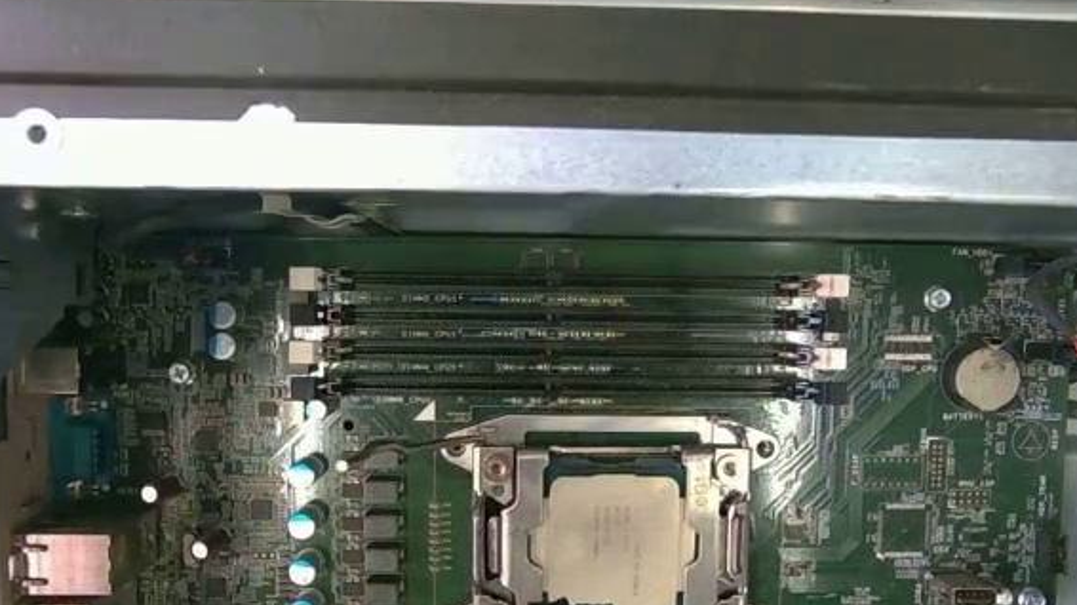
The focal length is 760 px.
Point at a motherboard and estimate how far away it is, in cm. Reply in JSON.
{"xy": [343, 449], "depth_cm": 22.9}
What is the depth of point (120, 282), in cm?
22.5
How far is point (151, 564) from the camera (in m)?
0.23
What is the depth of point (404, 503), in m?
0.23
